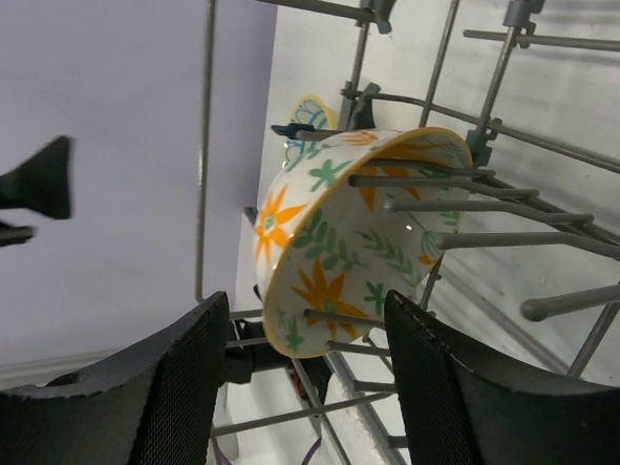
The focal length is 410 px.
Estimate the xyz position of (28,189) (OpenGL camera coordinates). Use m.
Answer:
(-0.230, 0.035, -0.336)

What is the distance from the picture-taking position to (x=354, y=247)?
232mm

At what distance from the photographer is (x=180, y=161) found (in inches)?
26.54

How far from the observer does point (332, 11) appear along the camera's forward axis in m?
0.206

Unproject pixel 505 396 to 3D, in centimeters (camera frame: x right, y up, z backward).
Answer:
(2.8, -2.4, -5.8)

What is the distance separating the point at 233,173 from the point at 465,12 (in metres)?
0.522

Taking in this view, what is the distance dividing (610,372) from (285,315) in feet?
0.481

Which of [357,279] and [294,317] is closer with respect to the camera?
[294,317]

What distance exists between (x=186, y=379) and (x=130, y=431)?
29mm

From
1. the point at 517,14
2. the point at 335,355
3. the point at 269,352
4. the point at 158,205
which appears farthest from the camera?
the point at 158,205

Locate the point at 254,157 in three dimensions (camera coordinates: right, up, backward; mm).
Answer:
(-96, 128, -717)

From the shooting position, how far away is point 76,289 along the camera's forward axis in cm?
70.6

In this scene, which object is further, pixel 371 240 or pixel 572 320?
pixel 371 240

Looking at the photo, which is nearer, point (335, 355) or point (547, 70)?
point (547, 70)

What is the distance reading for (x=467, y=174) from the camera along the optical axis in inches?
7.35

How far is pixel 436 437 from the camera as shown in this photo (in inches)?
3.51

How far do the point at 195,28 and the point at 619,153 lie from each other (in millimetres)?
570

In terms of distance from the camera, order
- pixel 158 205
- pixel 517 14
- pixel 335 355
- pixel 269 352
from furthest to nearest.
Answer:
pixel 158 205 > pixel 269 352 > pixel 335 355 > pixel 517 14

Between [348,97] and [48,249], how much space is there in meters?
0.622

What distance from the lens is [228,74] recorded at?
2.083 feet

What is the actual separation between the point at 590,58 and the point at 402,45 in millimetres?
150

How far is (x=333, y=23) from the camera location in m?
0.407

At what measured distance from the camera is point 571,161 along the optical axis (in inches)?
7.59
